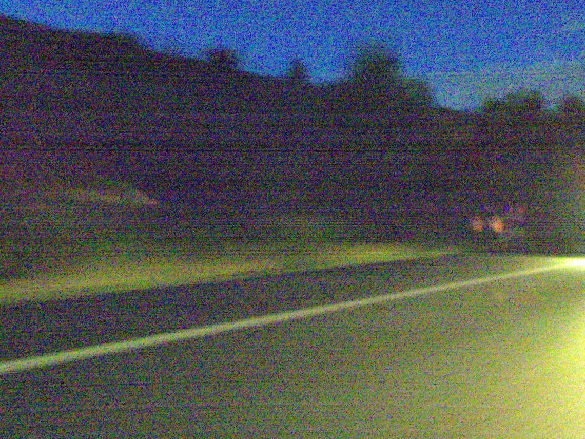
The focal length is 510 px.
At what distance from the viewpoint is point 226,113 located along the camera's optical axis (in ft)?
77.8

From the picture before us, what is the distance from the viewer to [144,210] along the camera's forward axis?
1421cm

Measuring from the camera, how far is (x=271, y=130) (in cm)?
2300

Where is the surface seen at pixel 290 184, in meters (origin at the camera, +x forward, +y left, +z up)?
(18.59, 0.08, 1.24)

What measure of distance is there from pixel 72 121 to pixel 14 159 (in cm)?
373

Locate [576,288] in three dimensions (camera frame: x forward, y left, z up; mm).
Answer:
(8266, -4672, -1088)

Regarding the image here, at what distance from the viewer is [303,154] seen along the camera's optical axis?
21928 millimetres

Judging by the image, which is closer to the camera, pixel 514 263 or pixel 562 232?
pixel 514 263

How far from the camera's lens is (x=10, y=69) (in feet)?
62.9

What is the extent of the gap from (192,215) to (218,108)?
11051 millimetres

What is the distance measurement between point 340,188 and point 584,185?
21.1 m

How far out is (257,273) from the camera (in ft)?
33.3

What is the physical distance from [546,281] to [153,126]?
14.9 meters

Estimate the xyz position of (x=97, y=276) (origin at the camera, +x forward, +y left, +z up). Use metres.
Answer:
(8.88, 3.31, -0.93)

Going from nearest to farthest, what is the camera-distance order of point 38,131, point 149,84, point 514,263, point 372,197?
point 514,263 < point 38,131 < point 372,197 < point 149,84

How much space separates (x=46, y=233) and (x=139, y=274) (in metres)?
3.46

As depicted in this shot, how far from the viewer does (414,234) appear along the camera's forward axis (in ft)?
57.7

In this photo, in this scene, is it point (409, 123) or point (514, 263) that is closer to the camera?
point (514, 263)

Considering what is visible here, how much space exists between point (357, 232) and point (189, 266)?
25.0ft

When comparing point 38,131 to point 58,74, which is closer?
point 38,131

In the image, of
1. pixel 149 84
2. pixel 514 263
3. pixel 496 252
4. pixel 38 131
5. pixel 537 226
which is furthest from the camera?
pixel 149 84

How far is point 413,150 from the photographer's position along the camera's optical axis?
94.4ft

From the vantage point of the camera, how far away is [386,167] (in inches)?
971
